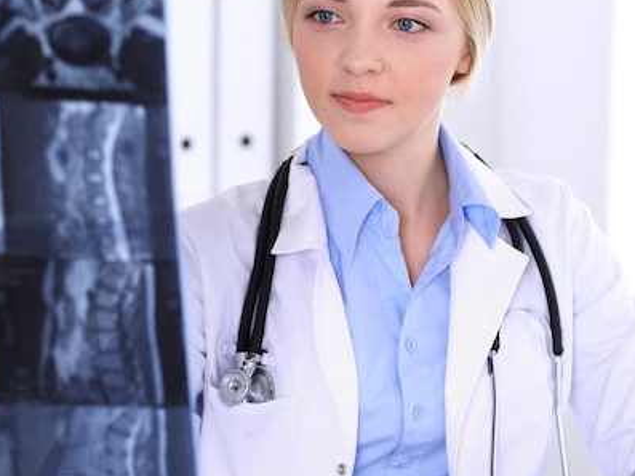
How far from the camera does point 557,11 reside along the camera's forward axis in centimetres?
273

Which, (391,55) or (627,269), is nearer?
(391,55)

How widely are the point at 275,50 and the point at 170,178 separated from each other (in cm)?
176

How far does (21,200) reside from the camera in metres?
0.88

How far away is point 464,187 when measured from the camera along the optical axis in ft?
5.08

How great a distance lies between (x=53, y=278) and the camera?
2.94 feet

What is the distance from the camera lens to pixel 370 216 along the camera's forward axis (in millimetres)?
1509

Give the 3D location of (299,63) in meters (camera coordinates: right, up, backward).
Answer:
(-0.02, 0.17, -1.42)

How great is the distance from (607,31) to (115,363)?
1.87 meters

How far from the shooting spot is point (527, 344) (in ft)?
4.98

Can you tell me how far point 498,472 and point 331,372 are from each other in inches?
8.4

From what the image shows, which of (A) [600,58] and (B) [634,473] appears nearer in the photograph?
(B) [634,473]

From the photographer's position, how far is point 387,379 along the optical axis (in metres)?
1.45

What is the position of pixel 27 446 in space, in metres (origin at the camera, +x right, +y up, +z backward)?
(-0.18, -0.13, -0.93)

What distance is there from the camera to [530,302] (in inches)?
60.4

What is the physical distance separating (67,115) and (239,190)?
2.27 ft

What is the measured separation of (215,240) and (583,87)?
1376 millimetres

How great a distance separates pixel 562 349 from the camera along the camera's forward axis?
1521 millimetres

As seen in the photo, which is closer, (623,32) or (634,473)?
(634,473)

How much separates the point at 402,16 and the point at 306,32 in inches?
3.7

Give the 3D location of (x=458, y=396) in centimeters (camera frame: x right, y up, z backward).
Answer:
(14, -16, -145)
